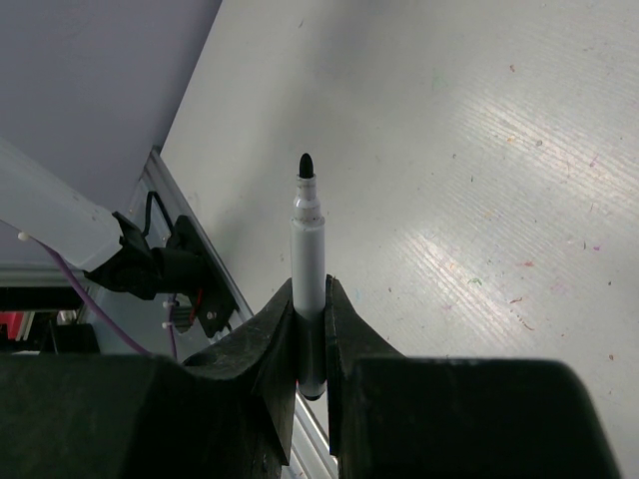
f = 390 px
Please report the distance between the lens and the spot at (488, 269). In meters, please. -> Its depth is about 0.294m.
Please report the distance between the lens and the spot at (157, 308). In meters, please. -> Its depth is about 0.653m.
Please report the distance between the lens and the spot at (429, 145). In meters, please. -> Its depth is about 0.338m.
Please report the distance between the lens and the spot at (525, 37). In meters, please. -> Its depth is about 0.291m.
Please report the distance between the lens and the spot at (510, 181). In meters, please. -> Its depth is about 0.289m.
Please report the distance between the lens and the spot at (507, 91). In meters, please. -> Its depth is about 0.297m.
